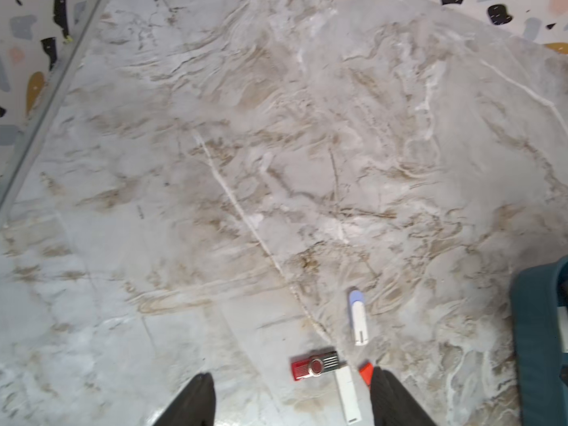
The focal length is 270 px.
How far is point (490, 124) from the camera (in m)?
0.42
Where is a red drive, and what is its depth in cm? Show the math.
Position in the image: (321, 364)
Endpoints: (292, 371), (338, 360)
Apparent span = sqrt((338 - 292)^2 + (371 - 360)^2) = 47 px
Actual span ≈ 5.3 cm
Depth = focal length * actual span / apparent span = 270 * 5.3 / 47 = 30.4 cm
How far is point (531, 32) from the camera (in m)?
0.49
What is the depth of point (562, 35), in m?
0.48
